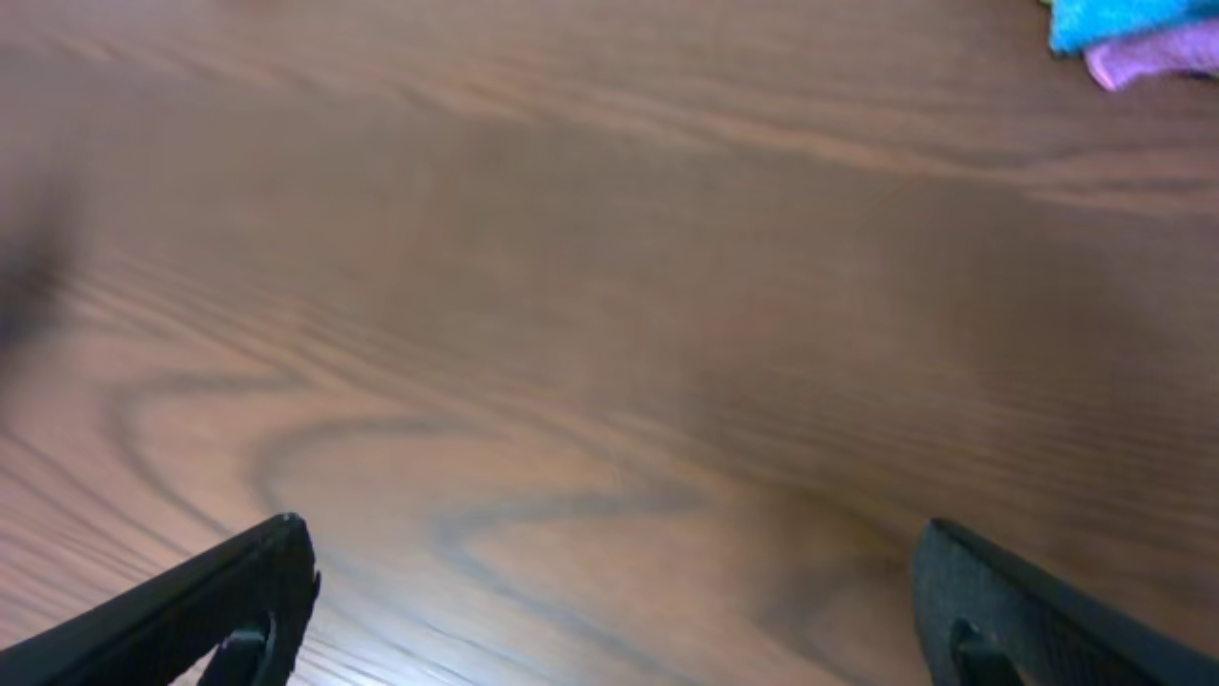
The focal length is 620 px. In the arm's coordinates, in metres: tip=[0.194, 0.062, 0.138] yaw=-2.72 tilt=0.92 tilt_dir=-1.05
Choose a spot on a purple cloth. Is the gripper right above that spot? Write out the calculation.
Purple cloth: pixel (1178, 48)
Spot straight below the gripper: (659, 623)
Gap right in the picture ≈ 0.246 m
Gap up in the picture ≈ 0.237 m
Picture right, in the arm's axes = (cos(yaw), sin(yaw)) = (cos(-2.72), sin(-2.72)) = (-0.912, -0.409)
Picture up, in the arm's axes = (-sin(yaw), cos(yaw)) = (0.409, -0.912)
Move = gap right × picture right + gap up × picture up = 0.246 × (-0.912, -0.409) + 0.237 × (0.409, -0.912) = (-0.127, -0.317) m
Target = tip + move = (0.194, 0.062) + (-0.127, -0.317) = (0.067, -0.255) m
Distance to move = √((-0.127)² + (-0.317)²) = 0.341 m
Lined up (within 0.02 m)? 0.341 ≥ 0.02, so no
